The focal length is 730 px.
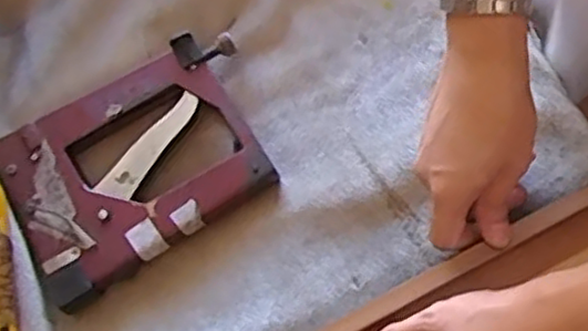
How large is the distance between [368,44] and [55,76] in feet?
0.734

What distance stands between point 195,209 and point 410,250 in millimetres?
146

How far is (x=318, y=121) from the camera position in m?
0.527

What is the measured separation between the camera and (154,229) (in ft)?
1.635

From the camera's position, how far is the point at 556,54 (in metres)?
0.499

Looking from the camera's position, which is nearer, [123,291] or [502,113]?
[502,113]

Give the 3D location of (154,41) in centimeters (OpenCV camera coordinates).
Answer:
(-9.9, -8.9, 55.2)

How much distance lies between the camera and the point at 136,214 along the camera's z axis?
1.649 ft

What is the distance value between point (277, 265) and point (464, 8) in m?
0.209

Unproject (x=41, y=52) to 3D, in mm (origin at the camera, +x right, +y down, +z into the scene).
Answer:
(-178, -80, 554)

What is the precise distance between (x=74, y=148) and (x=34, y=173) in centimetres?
3.0

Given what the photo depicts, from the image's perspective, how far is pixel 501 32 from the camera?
1.308ft

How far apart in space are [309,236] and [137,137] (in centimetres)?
13.5

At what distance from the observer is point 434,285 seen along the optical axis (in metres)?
0.455

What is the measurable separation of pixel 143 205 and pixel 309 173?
0.369 ft

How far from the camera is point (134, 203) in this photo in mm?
506

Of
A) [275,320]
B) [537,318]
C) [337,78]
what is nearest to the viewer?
[537,318]

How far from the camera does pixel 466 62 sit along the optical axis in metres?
0.406

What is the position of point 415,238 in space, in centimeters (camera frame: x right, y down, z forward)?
(8.2, 4.9, 49.0)

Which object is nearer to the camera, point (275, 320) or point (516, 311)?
point (516, 311)

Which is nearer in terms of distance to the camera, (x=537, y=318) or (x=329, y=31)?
(x=537, y=318)

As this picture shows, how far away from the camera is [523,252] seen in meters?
0.462

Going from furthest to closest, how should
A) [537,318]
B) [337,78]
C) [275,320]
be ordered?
1. [337,78]
2. [275,320]
3. [537,318]
